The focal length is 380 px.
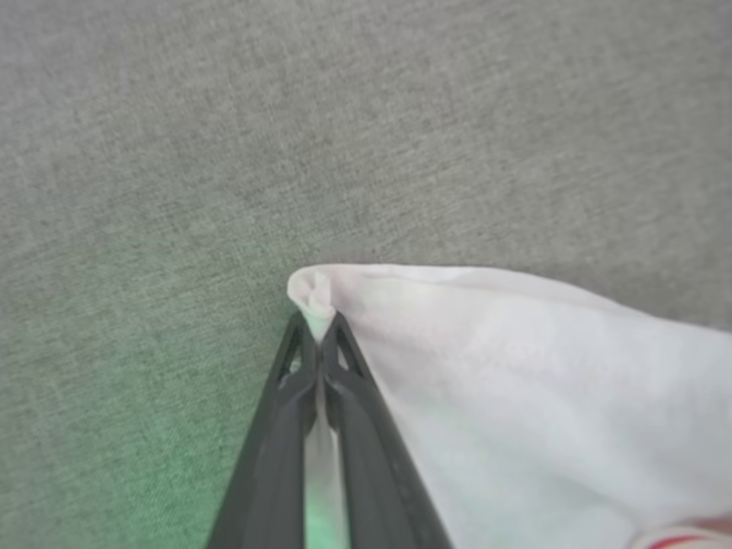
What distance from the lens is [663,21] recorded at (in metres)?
0.13

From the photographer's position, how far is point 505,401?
117 millimetres

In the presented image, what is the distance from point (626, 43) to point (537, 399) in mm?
117

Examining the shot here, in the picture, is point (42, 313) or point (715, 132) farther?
point (715, 132)

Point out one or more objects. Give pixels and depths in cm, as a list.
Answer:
- garment [558, 396]: 11.8 cm

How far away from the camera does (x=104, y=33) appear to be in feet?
0.32

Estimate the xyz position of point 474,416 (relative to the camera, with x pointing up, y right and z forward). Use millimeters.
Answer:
(-41, 31, 113)

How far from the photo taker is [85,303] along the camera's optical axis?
4.03 inches

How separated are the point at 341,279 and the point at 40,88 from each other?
108 millimetres

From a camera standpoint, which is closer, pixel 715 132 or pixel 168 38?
pixel 168 38

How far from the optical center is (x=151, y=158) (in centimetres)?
10.2

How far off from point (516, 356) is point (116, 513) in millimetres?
134

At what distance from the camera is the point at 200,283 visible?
0.352 ft

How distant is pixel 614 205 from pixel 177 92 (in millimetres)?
141

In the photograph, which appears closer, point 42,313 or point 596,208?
point 42,313

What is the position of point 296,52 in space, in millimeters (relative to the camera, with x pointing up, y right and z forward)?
(67, -21, 107)

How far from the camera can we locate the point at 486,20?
0.12 metres

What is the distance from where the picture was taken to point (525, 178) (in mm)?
121
